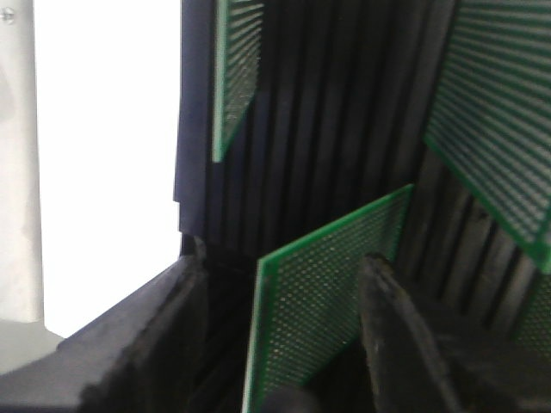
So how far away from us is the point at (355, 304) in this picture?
~15.3 cm

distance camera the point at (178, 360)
~9.5 cm

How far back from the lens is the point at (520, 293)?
~14.7 cm

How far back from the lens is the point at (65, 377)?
~6.2 cm

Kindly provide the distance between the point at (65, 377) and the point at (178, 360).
~3.6 cm

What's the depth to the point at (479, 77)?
~11.0 cm

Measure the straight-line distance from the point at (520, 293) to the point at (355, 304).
~5.6 cm

